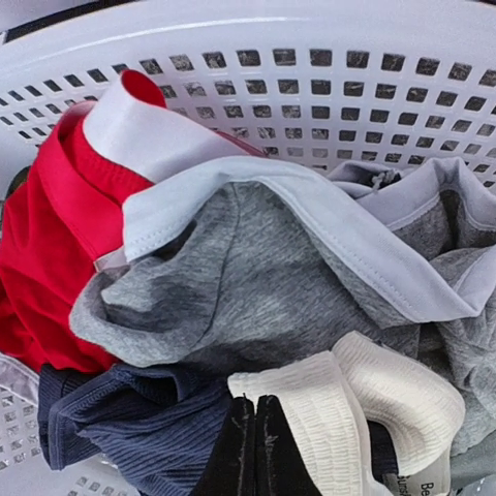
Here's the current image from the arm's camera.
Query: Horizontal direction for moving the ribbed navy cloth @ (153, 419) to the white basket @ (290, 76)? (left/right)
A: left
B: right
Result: B
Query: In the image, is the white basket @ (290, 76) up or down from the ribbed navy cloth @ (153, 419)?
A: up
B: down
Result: A
